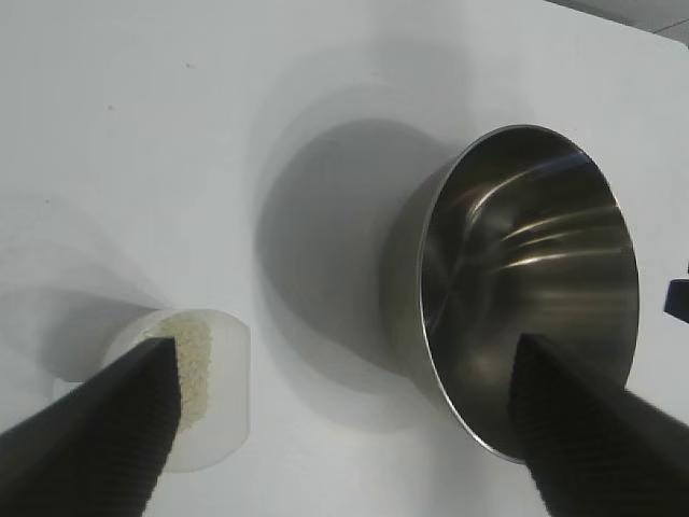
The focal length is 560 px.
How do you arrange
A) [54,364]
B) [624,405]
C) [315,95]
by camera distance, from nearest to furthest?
[624,405]
[54,364]
[315,95]

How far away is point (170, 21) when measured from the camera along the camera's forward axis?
35.7 centimetres

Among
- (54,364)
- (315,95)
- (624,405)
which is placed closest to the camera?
(624,405)

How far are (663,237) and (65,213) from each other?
596mm

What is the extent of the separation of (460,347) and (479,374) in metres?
0.024

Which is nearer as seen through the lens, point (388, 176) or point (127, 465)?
point (127, 465)

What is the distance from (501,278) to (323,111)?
0.621 feet

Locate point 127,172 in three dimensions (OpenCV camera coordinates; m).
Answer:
(-0.136, -0.043, 0.335)

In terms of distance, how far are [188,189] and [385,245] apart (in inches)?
5.97

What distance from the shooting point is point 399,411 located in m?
0.423

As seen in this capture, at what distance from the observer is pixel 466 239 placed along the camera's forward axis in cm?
43.2

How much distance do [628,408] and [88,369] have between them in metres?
0.299

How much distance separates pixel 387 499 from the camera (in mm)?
414

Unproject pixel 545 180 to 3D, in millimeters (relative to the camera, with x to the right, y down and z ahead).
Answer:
(139, -46, 408)

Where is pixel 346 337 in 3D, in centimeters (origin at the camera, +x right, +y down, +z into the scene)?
(-0.6, 6.8, 40.6)

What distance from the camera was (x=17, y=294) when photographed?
29.8 cm

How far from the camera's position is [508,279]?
1.446 ft

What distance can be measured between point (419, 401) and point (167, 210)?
23.7 centimetres

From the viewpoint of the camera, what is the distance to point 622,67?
2.001 ft

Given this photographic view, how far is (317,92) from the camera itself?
415 mm

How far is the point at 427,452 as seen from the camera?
1.435ft

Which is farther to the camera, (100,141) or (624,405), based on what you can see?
(100,141)
